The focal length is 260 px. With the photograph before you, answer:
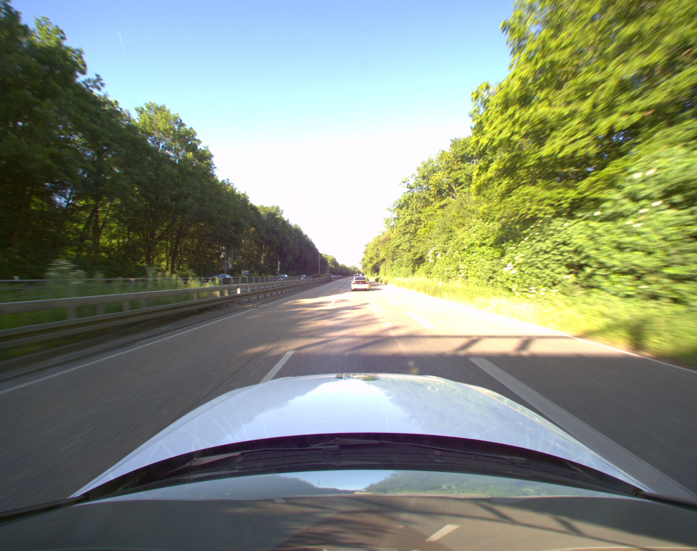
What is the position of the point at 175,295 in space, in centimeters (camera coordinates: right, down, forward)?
(-577, 68, 846)

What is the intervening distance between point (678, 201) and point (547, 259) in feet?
12.3

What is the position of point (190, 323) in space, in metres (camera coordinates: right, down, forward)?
(-5.29, 1.59, 8.47)

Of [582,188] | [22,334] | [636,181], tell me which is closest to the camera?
[22,334]

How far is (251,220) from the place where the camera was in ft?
177

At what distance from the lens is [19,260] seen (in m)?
18.1

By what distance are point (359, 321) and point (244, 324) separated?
378cm

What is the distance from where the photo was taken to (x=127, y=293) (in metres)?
7.82

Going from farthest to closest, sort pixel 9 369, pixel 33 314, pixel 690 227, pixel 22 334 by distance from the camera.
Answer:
1. pixel 690 227
2. pixel 33 314
3. pixel 22 334
4. pixel 9 369

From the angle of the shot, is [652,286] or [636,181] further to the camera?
[636,181]

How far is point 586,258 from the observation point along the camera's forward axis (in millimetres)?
8680

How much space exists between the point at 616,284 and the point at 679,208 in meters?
2.22

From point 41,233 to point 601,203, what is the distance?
3274 centimetres

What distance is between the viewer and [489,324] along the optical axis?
8016 mm

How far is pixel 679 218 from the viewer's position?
620 centimetres

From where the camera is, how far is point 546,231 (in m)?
10.2

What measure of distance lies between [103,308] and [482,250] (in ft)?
60.5

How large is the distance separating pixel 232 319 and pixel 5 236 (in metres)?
21.0

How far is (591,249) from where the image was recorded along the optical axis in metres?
8.30

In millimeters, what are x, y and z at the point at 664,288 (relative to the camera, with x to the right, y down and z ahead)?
(7627, 340, 6385)

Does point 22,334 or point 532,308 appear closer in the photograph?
point 22,334

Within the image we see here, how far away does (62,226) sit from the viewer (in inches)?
815

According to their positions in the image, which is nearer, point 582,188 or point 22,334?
point 22,334
